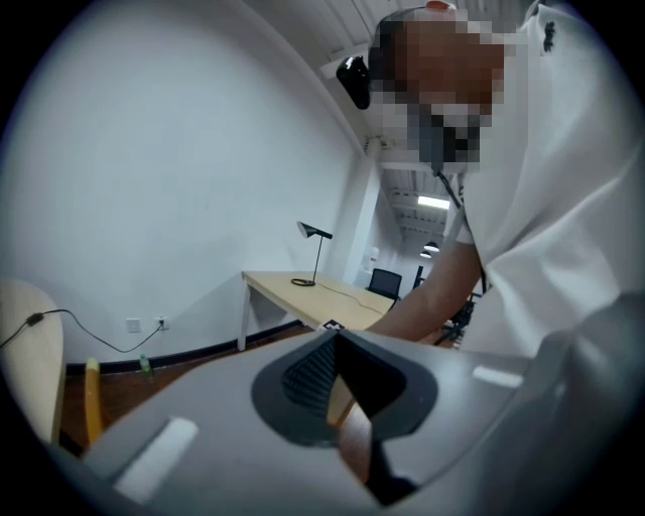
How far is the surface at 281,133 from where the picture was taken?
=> Roughly 3.4 ft.
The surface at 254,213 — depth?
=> Roughly 3.5 ft.
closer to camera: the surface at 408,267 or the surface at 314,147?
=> The surface at 314,147.
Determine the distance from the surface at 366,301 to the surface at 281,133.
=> Roughly 5.1 ft.
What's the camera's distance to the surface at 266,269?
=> Roughly 4.2 ft.
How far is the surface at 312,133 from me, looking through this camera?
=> Roughly 4.2 ft.
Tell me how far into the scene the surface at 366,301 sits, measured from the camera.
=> Roughly 3.8 ft.
